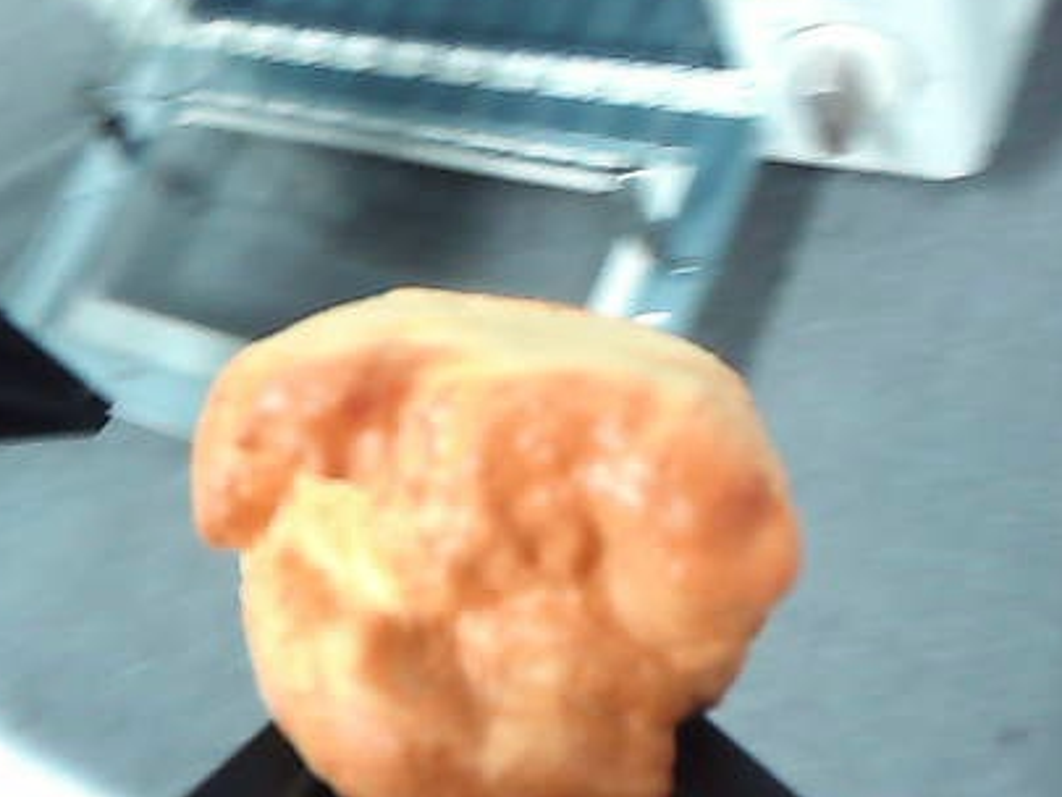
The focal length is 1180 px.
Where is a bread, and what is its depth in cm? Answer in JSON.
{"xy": [494, 580], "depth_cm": 8.5}
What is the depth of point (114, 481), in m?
0.50
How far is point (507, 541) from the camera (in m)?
0.09
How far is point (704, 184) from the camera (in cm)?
39.0
